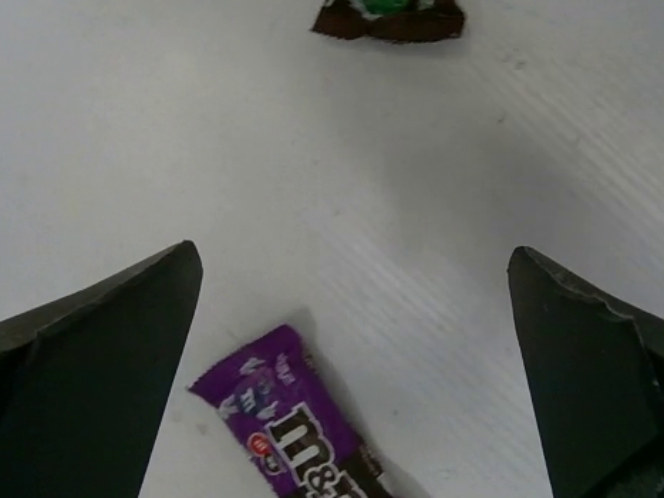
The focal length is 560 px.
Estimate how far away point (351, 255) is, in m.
0.246
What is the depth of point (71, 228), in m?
0.285
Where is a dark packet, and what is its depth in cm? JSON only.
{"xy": [268, 393], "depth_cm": 24.3}
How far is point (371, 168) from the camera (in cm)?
24.0
